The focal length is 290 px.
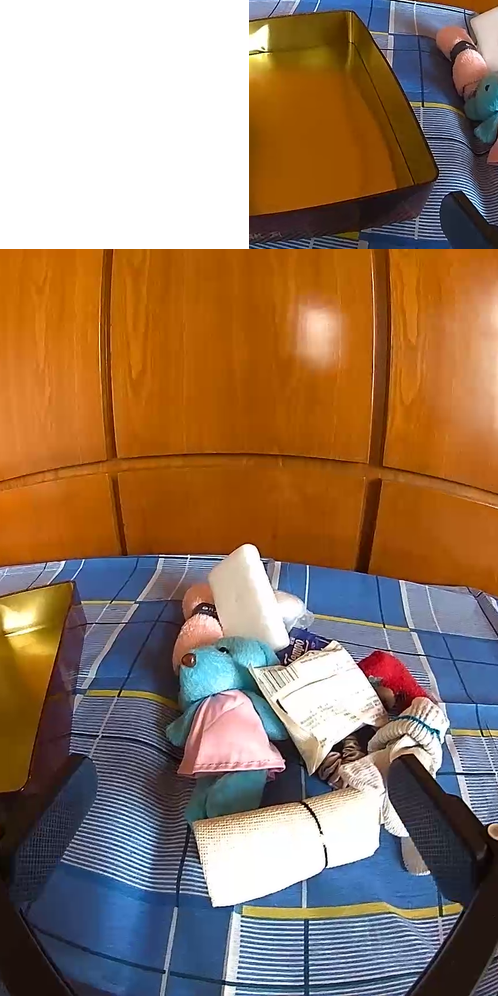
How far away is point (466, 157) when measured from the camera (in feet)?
0.898

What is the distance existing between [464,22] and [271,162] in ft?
1.292

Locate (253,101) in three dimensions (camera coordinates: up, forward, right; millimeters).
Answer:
(25, 305, -132)

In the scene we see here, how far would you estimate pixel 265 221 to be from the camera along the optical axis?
16.7cm

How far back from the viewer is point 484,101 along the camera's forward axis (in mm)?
286

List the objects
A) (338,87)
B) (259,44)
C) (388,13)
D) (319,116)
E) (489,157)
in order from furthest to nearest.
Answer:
1. (388,13)
2. (259,44)
3. (338,87)
4. (319,116)
5. (489,157)

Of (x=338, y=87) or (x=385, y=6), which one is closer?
(x=338, y=87)

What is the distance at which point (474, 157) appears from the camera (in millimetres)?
280

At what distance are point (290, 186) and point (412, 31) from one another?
305mm

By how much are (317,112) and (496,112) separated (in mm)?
184

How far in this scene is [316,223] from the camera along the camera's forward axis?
0.187 m

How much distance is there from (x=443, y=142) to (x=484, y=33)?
0.154 metres

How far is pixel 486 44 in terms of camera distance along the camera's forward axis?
1.101 ft

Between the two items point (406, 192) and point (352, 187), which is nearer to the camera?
point (406, 192)

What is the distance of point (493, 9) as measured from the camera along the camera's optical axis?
321 mm

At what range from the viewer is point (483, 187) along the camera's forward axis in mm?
254

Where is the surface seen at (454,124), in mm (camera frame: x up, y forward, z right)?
(-1, 299, 85)

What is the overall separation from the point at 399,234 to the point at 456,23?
372mm

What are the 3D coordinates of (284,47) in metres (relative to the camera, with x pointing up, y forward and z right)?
(0.103, 0.371, -0.117)

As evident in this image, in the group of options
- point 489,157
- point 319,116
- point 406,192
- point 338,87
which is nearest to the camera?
point 406,192

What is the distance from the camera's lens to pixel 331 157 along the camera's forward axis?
263 millimetres

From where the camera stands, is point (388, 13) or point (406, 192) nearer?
point (406, 192)

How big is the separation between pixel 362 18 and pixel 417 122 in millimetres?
286
